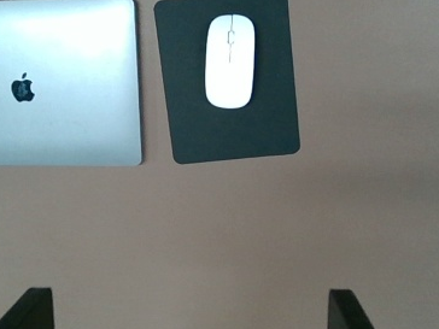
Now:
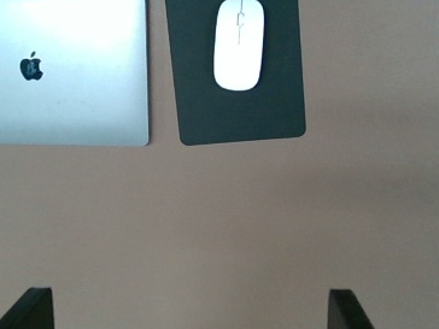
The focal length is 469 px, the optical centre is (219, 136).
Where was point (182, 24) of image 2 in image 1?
[173, 43]
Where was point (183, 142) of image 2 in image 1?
[177, 161]
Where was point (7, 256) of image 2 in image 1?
[3, 277]
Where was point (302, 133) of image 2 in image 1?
[296, 149]
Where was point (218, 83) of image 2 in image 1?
[211, 101]
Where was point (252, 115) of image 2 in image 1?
[245, 132]
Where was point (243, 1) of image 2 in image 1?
[233, 19]
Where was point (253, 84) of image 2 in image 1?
[246, 102]
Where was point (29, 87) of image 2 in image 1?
[21, 108]
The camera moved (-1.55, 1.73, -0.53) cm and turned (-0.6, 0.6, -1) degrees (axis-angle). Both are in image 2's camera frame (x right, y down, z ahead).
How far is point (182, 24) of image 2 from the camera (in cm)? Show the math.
Match in image 1: (173, 43)
Lens distortion: small
Without the rotation = (173, 43) rotated by (0.6, -0.6, 1) degrees = (170, 37)
Parallax in y = 37 − 24 = 13 px
Pixels from centre = 37 − 136 = -99 px
Depth = (focal length × move down − pixels from centre × move ahead) ÷ parallax = (469 × 1.73 − (-99) × (-0.53)) ÷ 13 = (811.37 − 52.47) ÷ 13 = 758.9 ÷ 13 = 58.4 cm
